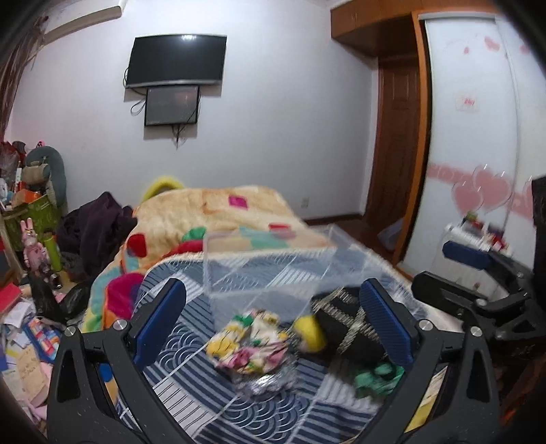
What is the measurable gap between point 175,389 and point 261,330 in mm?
124

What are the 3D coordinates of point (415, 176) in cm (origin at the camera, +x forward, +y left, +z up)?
(113.4, -93.6, 29.3)

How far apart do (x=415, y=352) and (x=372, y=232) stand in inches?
91.98

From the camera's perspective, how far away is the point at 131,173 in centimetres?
127.4

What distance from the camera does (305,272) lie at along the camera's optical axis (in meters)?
0.389

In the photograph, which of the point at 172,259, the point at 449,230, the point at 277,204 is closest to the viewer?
the point at 172,259

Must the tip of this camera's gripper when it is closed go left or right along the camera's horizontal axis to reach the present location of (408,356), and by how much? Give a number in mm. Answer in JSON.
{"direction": "right", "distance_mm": 52}

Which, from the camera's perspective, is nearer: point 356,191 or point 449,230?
point 449,230

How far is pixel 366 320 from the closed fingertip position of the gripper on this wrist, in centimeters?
13.2

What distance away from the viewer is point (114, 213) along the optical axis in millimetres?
609

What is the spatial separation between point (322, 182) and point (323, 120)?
24.86 inches

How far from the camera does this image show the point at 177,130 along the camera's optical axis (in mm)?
1325

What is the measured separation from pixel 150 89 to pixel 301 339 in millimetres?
1607

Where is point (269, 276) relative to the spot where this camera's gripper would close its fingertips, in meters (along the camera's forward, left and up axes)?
(0.238, 0.007, -0.065)

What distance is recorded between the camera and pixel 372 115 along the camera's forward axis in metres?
2.027

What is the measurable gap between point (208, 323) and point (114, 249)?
57.1 centimetres

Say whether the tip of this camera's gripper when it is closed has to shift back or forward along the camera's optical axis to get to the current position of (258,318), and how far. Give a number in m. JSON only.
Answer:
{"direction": "forward", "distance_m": 0.087}

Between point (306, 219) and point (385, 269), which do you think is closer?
point (385, 269)

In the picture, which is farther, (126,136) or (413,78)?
(413,78)

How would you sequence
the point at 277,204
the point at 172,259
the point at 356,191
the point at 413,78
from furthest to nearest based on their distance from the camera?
1. the point at 356,191
2. the point at 413,78
3. the point at 277,204
4. the point at 172,259

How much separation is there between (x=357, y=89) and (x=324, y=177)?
1096 millimetres

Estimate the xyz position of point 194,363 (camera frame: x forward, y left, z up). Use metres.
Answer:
(0.192, 0.093, -0.166)

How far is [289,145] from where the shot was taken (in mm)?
1772

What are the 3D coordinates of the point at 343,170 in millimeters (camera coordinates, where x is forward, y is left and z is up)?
(2144, -757, 543)

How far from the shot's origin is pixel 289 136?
1.740 m

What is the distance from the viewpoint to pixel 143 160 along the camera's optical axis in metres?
1.289

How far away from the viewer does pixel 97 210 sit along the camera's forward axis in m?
0.592
